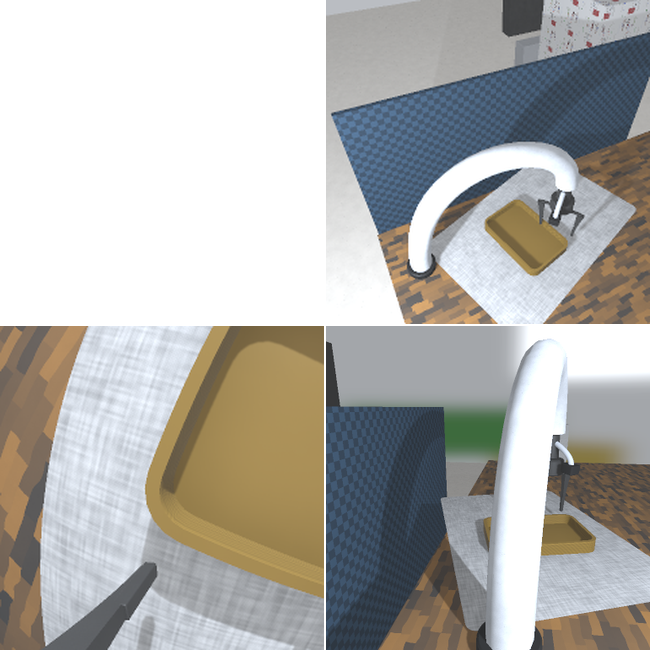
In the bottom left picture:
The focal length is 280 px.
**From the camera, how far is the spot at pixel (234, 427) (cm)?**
I'd estimate 14.9 cm.

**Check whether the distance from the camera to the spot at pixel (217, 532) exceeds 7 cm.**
Yep

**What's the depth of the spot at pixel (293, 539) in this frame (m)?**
It's about 0.149 m away.

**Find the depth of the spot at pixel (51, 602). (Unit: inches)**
8.8 in from the camera.

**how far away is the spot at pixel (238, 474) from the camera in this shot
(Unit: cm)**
I'd estimate 15.2 cm.

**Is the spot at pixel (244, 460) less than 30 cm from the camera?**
Yep

